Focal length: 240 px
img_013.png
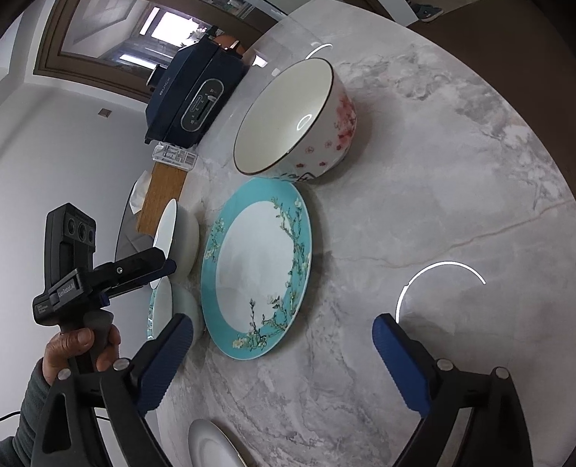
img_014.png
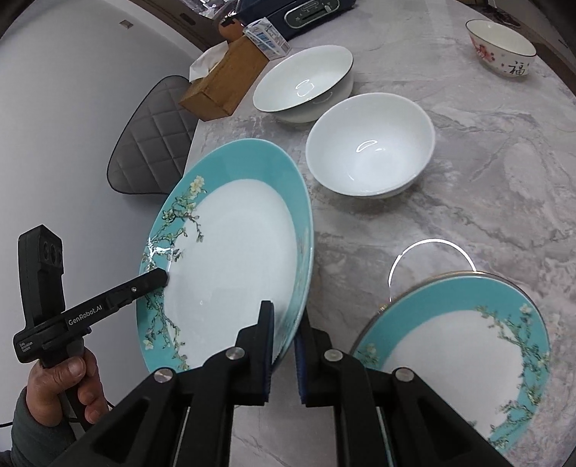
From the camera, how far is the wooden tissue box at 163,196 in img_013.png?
Roughly 0.560 m from the viewpoint.
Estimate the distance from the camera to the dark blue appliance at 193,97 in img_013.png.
Roughly 0.473 m from the viewpoint.
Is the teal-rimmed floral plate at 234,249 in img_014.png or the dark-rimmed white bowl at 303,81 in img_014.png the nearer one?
The teal-rimmed floral plate is nearer.
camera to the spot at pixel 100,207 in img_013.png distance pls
I'd estimate 0.936 m.
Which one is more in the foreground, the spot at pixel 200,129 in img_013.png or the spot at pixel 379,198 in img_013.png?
It looks like the spot at pixel 379,198 in img_013.png is nearer.
